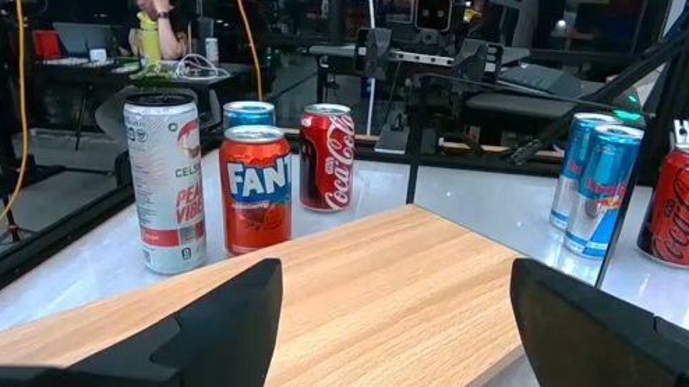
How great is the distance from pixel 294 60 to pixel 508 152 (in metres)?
2.975

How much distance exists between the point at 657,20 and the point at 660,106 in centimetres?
362.0

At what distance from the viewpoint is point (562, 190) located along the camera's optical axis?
0.534 metres

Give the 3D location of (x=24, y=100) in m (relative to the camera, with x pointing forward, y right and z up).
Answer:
(1.943, -1.369, 0.396)

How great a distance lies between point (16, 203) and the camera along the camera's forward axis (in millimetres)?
2518

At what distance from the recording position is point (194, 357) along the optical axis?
6.2cm

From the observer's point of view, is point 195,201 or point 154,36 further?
point 154,36

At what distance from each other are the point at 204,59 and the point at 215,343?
2437 millimetres

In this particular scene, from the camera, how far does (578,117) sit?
518 mm

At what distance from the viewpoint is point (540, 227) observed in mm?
551

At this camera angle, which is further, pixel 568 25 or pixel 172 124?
pixel 568 25

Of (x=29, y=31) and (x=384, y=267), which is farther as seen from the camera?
(x=29, y=31)

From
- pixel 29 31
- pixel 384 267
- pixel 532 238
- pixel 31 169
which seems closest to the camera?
pixel 384 267

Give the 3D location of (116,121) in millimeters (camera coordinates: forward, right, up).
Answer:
(2758, -1383, 435)

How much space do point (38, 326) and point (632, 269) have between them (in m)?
0.523

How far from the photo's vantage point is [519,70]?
113.5cm

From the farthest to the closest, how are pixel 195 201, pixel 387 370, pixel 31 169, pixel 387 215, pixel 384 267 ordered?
pixel 31 169 → pixel 387 215 → pixel 195 201 → pixel 384 267 → pixel 387 370

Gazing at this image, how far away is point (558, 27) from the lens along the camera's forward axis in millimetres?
3624

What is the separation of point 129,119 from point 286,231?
0.171 meters

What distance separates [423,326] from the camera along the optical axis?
289 mm

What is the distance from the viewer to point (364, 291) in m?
0.323

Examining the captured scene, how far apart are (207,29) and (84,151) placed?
5.595 feet

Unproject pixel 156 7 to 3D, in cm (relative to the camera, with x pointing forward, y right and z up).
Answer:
(218.3, -90.1, 89.4)
